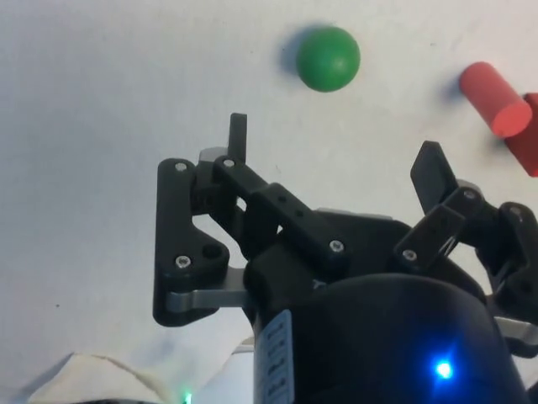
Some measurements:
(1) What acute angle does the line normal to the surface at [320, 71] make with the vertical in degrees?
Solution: 23°.
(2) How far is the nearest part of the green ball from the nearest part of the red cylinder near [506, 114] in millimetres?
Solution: 96 mm.
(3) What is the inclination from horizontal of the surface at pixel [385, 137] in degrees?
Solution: 0°.
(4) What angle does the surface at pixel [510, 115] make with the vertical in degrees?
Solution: 86°.
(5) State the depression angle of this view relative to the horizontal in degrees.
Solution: 48°.
